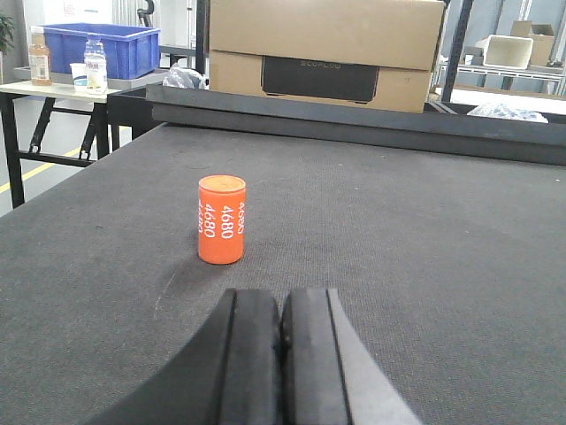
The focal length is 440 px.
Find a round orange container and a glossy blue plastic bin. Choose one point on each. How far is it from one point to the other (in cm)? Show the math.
Round orange container: pixel (221, 192), depth ≈ 41.3 cm
Glossy blue plastic bin: pixel (130, 46), depth ≈ 156.8 cm
Offset across the image ≈ 69.5 cm
Depth offset = 156.8 − 41.3 = 115.5 cm
Straight-line distance = √(offset across the image² + depth offset²) = √(69.5² + 115.5²) = 134.8 cm
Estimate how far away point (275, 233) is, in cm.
51.8
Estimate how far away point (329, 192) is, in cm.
66.0
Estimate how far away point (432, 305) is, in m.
0.408
